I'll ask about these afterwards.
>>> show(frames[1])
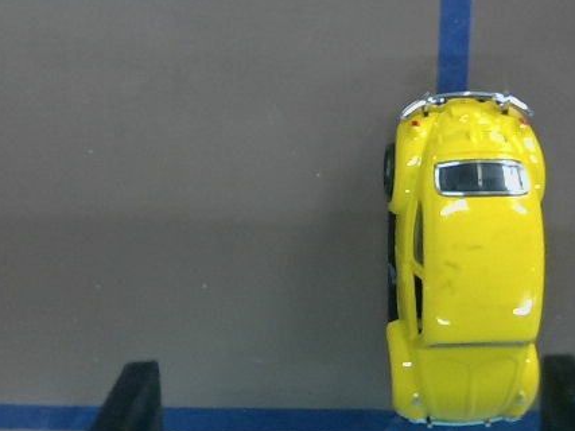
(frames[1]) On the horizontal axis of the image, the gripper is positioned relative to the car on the left.
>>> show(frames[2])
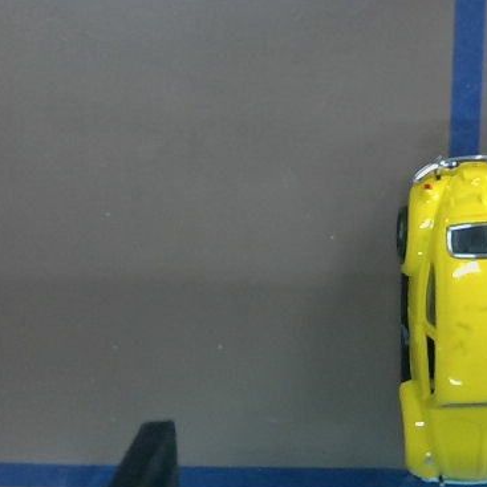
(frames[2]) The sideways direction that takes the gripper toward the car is right.
